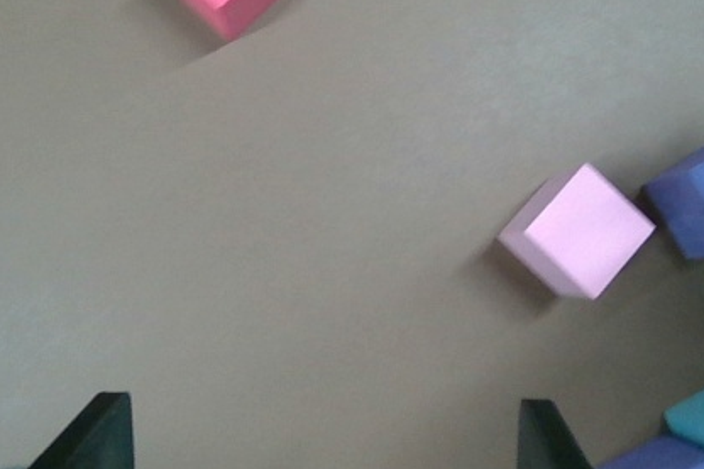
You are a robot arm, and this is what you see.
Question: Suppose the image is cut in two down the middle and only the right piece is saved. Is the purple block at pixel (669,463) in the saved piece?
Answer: yes

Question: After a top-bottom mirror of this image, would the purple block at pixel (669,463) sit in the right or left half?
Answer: right

